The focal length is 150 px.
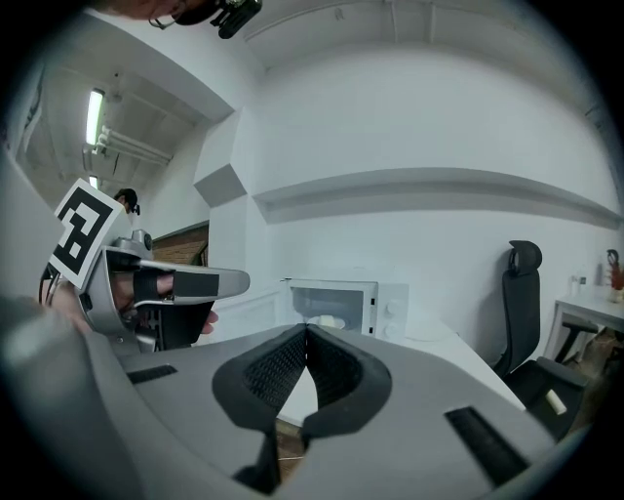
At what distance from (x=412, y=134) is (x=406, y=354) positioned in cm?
87.9

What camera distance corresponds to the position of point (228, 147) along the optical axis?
696mm

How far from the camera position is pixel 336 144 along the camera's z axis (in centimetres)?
64.7

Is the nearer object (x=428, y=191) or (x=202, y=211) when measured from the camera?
(x=428, y=191)

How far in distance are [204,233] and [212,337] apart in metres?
1.299

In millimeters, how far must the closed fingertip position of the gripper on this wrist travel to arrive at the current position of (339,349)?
40

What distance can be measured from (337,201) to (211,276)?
78.1cm

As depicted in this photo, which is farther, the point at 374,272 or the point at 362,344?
the point at 374,272

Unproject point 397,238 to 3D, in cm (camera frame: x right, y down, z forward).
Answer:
(43.5, -5.7, 68.5)

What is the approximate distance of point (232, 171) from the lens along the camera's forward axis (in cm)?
71.2

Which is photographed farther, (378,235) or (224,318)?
(378,235)

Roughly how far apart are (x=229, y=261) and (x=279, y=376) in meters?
0.904

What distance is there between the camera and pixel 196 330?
4.81 inches

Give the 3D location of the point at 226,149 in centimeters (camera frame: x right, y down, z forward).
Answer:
(-50.0, -59.0, 70.0)

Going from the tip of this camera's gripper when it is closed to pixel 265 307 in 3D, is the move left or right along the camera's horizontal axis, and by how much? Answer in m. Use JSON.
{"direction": "left", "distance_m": 0.145}

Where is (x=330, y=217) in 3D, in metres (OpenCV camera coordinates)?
(0.104, -0.185, 0.816)

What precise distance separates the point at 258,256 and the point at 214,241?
349mm

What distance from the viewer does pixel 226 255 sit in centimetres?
84.9

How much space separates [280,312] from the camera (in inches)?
20.31

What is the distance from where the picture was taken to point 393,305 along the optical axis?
1.307 feet

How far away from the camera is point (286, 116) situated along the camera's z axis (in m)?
0.774

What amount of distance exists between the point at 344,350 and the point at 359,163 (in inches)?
28.77

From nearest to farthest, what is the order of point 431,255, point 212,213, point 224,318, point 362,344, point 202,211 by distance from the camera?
1. point 362,344
2. point 224,318
3. point 431,255
4. point 212,213
5. point 202,211

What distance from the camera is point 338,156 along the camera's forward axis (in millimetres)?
642

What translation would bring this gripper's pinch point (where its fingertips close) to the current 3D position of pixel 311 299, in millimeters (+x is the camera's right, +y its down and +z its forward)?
(7, 214, 670)

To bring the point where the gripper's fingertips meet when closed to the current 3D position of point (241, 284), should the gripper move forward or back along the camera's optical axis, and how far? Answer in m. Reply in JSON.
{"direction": "forward", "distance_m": 0.040}

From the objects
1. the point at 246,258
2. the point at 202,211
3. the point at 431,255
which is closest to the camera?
the point at 431,255
